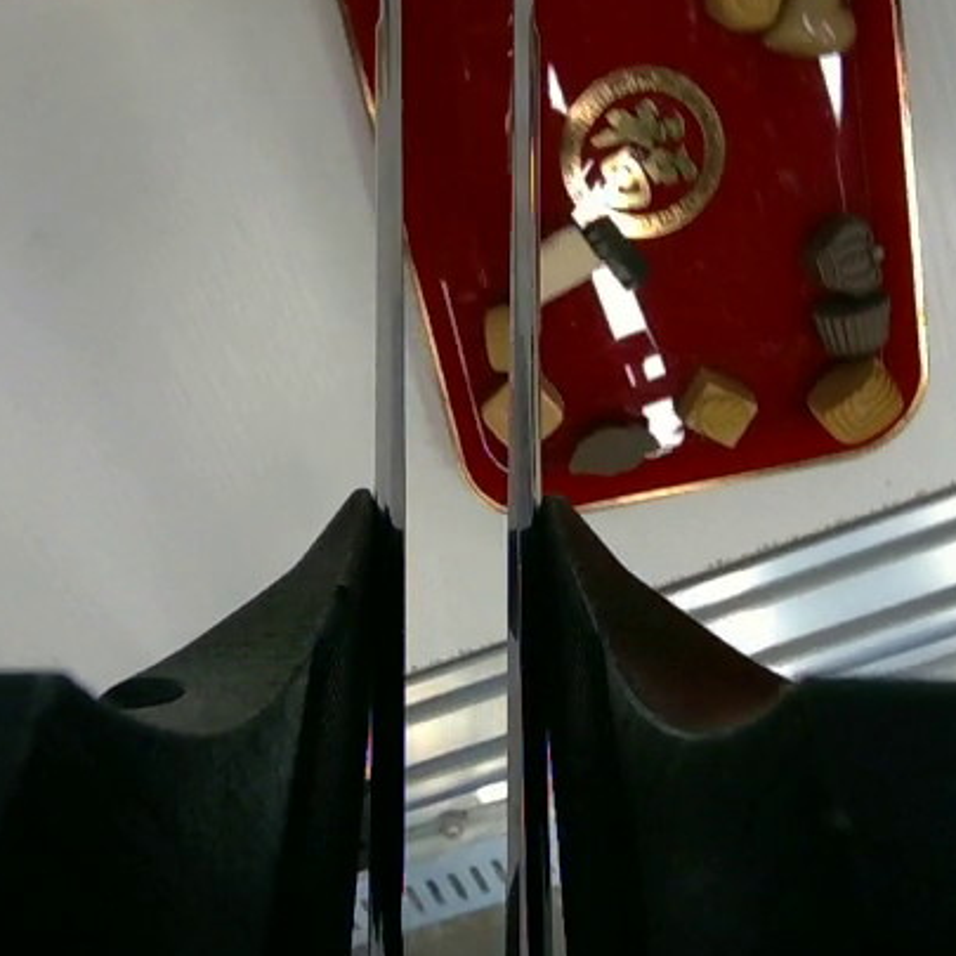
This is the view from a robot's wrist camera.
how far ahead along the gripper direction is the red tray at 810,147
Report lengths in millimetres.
Still 184 millimetres.
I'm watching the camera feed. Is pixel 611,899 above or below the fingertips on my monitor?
Pixel 611,899 appears below the fingertips in the image.
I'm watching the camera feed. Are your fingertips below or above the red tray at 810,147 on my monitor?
In the picture, the fingertips are below the red tray at 810,147.
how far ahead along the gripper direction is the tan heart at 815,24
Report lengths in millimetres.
Still 194 millimetres.
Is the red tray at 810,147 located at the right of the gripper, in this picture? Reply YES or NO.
YES
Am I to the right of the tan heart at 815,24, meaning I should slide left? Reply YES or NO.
NO
